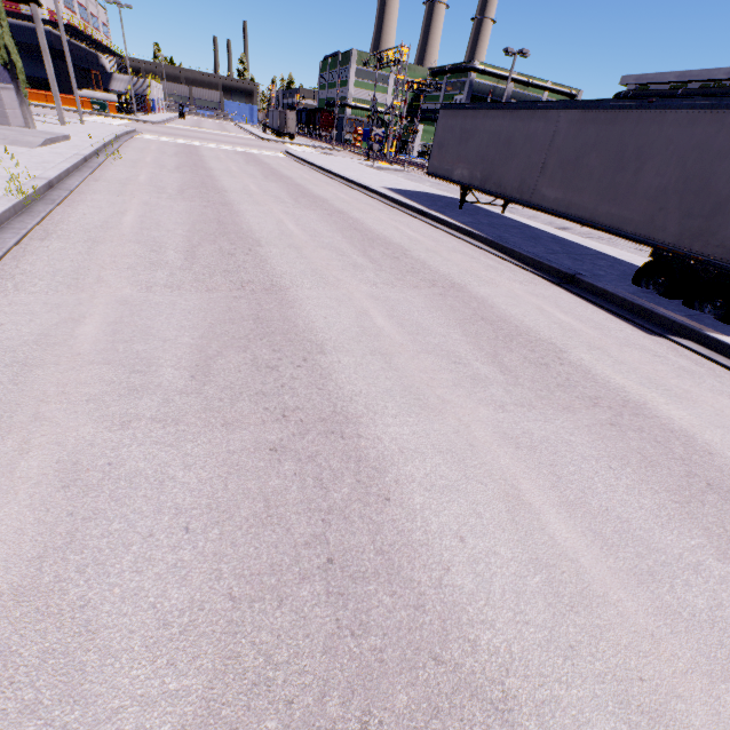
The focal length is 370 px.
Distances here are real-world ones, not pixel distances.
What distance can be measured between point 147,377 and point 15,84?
22.0 m

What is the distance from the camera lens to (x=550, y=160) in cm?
1090

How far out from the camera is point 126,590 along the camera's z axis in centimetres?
209

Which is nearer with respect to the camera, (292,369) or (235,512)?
(235,512)

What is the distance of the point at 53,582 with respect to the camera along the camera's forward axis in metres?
2.07

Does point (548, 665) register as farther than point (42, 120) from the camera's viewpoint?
No

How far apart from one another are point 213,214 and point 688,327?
434 inches

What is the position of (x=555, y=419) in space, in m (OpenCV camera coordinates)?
(2.14, 0.61, 4.11)

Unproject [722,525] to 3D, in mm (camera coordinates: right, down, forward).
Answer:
(3062, 1375, 3134)

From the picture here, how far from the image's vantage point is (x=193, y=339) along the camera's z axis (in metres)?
4.45

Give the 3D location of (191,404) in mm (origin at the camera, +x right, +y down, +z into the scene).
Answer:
(-1642, 373, 3471)

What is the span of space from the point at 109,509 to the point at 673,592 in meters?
3.93

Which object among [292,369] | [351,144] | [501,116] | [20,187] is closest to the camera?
[292,369]

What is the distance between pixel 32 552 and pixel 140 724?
1.22 metres

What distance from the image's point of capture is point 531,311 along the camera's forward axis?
6975mm

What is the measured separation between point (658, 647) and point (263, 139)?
54355 millimetres

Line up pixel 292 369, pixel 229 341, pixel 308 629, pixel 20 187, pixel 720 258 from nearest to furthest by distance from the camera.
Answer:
pixel 308 629 → pixel 292 369 → pixel 229 341 → pixel 720 258 → pixel 20 187

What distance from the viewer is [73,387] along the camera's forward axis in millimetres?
3438

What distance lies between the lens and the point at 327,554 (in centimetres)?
243

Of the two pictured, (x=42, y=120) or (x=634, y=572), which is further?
(x=42, y=120)

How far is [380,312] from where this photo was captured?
5914 mm

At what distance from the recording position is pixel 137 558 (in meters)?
2.24

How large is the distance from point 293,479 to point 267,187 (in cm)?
1506
